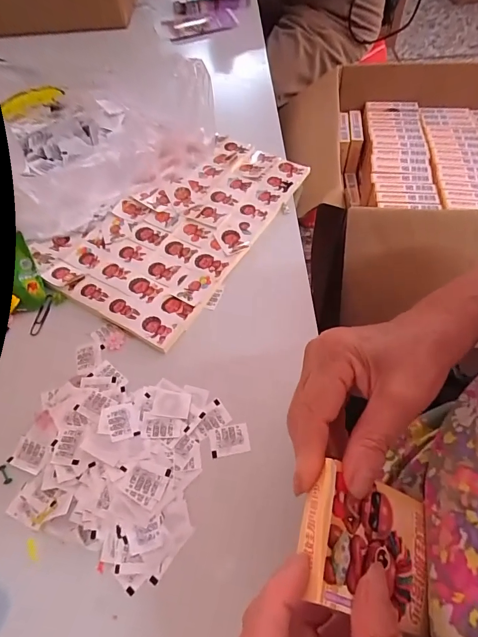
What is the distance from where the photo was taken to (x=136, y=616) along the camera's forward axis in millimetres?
258

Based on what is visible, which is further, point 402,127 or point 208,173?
point 402,127

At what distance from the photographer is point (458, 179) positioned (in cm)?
59.2

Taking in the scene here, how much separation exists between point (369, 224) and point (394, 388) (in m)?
0.32

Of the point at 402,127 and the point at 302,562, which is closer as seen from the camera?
the point at 302,562

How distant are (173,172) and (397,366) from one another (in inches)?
14.85

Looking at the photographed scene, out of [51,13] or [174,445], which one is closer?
[174,445]

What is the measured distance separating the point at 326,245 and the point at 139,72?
1.936ft

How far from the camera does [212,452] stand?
1.019 ft

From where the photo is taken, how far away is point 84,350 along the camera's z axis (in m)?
0.36

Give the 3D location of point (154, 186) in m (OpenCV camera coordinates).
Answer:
(-0.102, -0.159, 0.463)

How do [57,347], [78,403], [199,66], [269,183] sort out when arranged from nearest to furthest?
[78,403]
[57,347]
[199,66]
[269,183]

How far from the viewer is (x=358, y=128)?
683 millimetres

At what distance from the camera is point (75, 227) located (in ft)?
1.41

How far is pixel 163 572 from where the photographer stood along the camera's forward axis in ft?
0.88

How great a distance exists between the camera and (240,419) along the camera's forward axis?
32.4 cm

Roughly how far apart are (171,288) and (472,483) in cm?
29.1

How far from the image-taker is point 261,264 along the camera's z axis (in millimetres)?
406

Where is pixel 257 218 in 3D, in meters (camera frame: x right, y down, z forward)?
(0.021, -0.113, 0.436)

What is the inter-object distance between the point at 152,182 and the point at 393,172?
383 millimetres

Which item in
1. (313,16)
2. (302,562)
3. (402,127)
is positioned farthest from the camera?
(313,16)

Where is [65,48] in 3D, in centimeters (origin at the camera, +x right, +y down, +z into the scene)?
(-34.7, -54.1, 77.0)

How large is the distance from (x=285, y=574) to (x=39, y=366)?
284 millimetres
